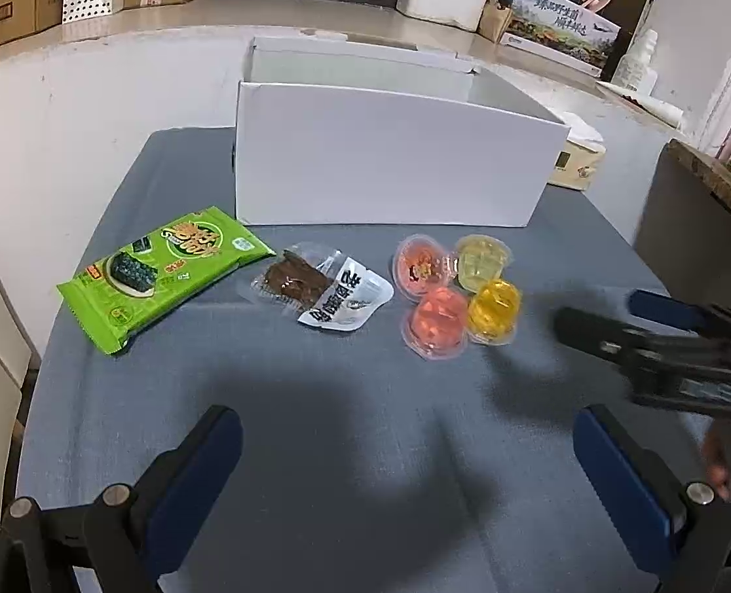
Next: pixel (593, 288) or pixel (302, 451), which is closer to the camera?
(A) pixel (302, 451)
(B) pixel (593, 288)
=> A
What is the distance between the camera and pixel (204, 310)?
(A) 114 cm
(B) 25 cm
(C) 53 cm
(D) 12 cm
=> B
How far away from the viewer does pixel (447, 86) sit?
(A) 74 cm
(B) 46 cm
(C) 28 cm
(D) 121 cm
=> B
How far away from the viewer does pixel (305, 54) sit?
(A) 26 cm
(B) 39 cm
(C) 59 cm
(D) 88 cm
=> B
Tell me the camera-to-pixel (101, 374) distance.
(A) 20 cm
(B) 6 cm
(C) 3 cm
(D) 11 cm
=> A
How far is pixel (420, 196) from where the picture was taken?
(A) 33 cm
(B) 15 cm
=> A
